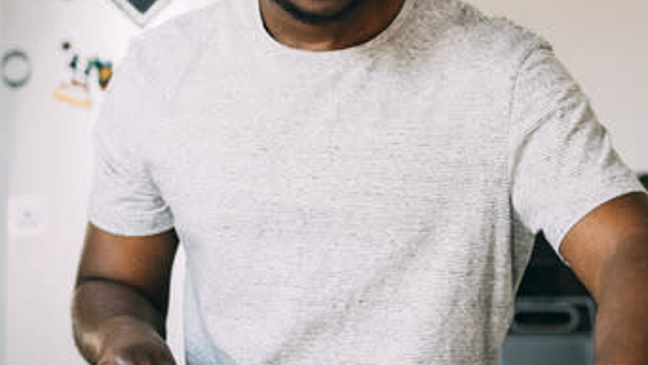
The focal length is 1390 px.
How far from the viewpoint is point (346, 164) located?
1.19 m

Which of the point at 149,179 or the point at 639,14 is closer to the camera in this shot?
the point at 149,179

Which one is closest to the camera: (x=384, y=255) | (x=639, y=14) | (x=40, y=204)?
(x=384, y=255)

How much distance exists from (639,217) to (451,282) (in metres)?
0.18

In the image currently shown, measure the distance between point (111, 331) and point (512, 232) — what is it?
0.35 metres

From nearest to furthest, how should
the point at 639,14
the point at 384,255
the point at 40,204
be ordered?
the point at 384,255 < the point at 40,204 < the point at 639,14

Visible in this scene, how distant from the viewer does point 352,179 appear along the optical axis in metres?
1.19

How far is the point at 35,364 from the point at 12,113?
55 cm

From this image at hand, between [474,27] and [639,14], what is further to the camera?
[639,14]

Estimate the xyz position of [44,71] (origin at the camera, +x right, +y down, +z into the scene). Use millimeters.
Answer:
(-611, -245, 3107)

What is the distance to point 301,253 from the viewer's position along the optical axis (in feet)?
3.91

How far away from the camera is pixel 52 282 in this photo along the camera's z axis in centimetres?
306

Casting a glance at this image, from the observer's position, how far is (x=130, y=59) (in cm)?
131

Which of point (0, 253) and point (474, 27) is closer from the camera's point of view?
point (474, 27)

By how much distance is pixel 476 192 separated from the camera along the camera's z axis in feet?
3.86

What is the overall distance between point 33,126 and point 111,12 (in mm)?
302

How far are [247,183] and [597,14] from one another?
8.71ft

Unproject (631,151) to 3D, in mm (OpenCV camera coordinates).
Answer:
(829, -84, 3687)

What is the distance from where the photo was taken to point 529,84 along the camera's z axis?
1.18 m

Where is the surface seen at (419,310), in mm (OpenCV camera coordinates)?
(80, 108, 1168)

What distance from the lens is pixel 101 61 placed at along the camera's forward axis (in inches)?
122

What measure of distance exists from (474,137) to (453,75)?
0.20ft

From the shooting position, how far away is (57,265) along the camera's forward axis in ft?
10.0
